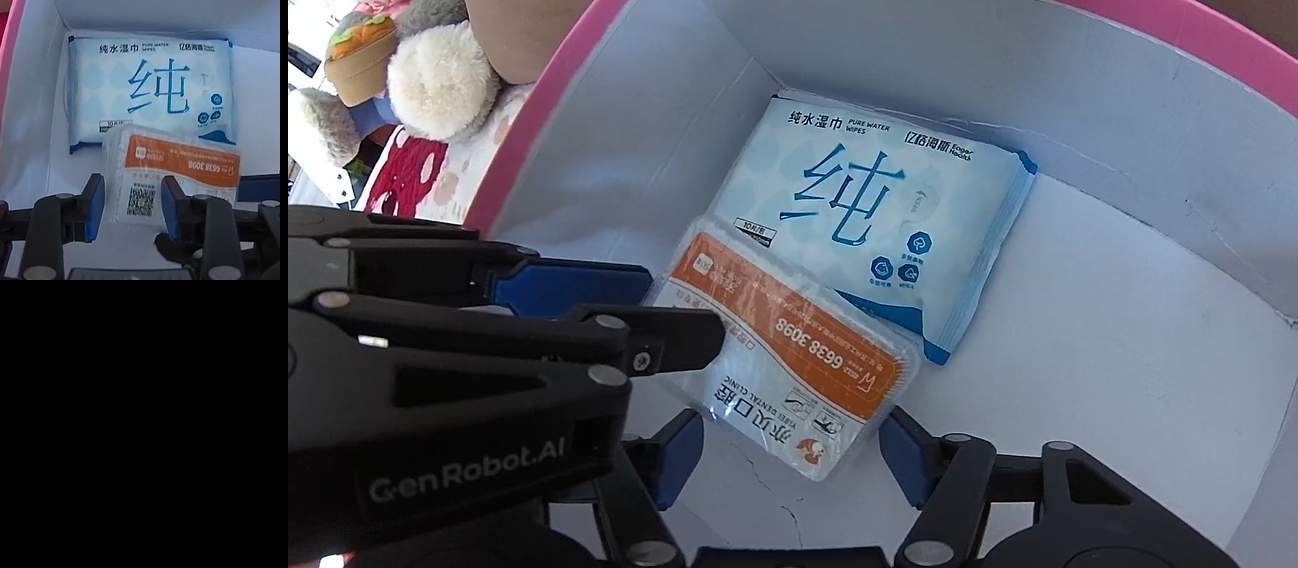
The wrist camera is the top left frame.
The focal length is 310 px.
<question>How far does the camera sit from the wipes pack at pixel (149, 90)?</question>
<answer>The wipes pack at pixel (149, 90) lies at roughly 21.0 cm from the camera.</answer>
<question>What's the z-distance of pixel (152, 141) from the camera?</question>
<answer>The distance between the lens and pixel (152, 141) is 16.4 cm.</answer>
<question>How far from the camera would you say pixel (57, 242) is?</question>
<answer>The image puts pixel (57, 242) at a depth of 7.5 cm.</answer>
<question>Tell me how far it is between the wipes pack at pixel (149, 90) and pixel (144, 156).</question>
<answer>From the wipes pack at pixel (149, 90) to pixel (144, 156) it is 6.6 cm.</answer>
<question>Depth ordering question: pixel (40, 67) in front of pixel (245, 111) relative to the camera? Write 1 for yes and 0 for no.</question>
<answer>1</answer>
